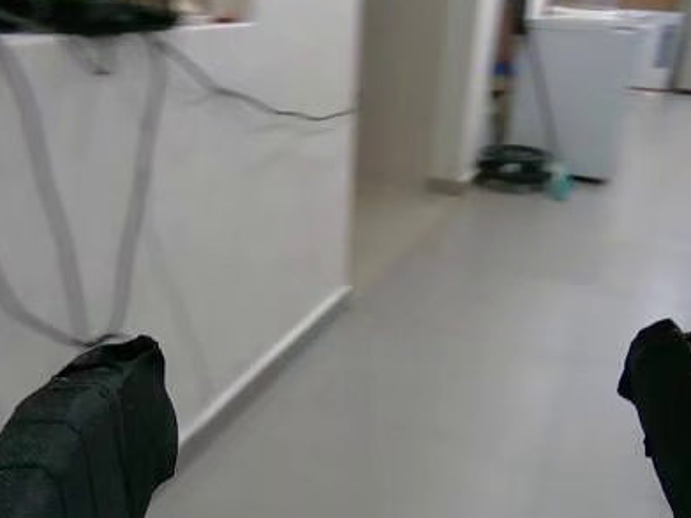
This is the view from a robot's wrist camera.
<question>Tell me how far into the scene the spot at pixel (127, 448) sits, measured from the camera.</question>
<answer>Looks like 86 mm.</answer>
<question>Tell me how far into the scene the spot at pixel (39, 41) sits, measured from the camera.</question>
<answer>I'd say 883 mm.</answer>
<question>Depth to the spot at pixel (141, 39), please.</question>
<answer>Approximately 1037 mm.</answer>
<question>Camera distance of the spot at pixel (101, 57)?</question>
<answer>Looks like 975 mm.</answer>
